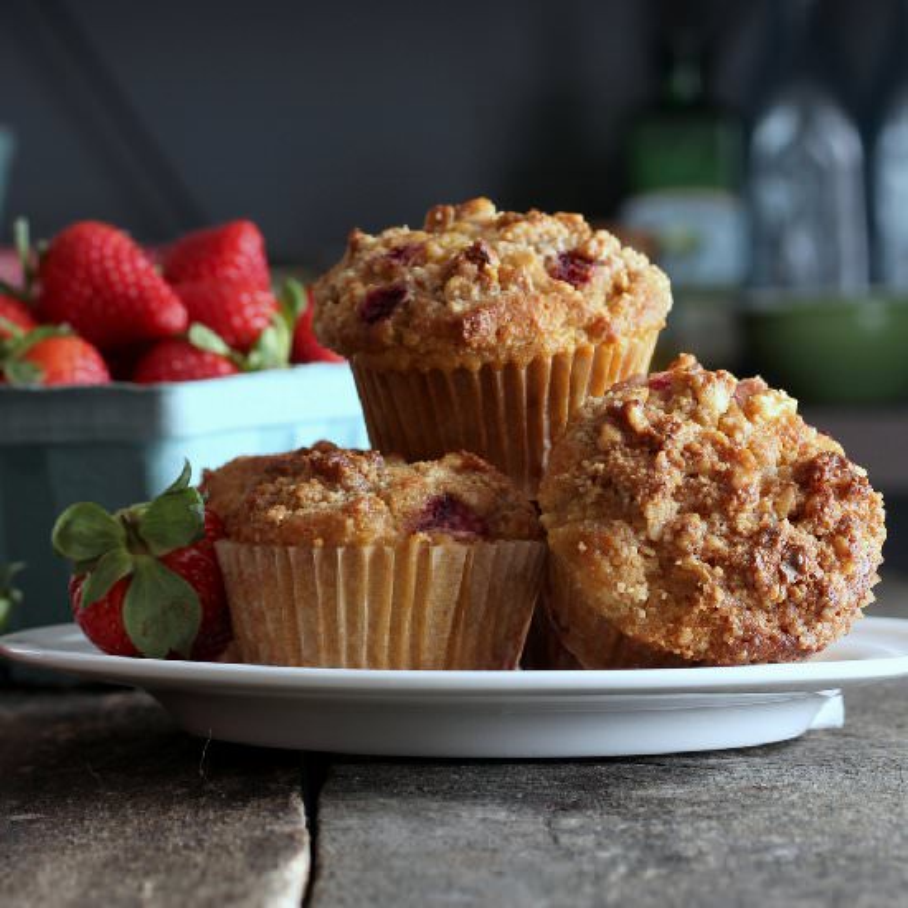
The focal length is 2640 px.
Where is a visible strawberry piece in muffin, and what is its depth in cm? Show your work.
Location: (451, 519)
Edge pixels: (421, 514), (487, 525)
Apparent span = √((487 - 421)² + (525 - 514)²) = 67 px
Real span ≈ 1.4 cm
Depth = focal length · real span / apparent span = 2640 · 1.4 / 67 = 55.2 cm
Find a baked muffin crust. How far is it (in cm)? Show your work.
Location: (486, 291)
Edge pixels: (317, 301), (667, 281)
Apparent span = √((667 - 317)² + (301 - 281)²) = 351 px
Real span ≈ 7.6 cm
Depth = focal length · real span / apparent span = 2640 · 7.6 / 351 = 57.2 cm
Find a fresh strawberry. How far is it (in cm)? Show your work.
Location: (147, 575)
Edge pixels: (85, 502), (217, 657)
Apparent span = √((217 - 85)² + (657 - 502)²) = 204 px
Real span ≈ 4.3 cm
Depth = focal length · real span / apparent span = 2640 · 4.3 / 204 = 55.6 cm
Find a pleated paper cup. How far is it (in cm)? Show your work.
Location: (382, 603)
Edge pixels: (230, 603), (534, 603)
Apparent span = 534 - 230 = 304 px
Real span ≈ 6.3 cm
Depth = focal length · real span / apparent span = 2640 · 6.3 / 304 = 54.7 cm
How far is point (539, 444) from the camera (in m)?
0.585
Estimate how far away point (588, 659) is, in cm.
53.7
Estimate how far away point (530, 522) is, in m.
0.544
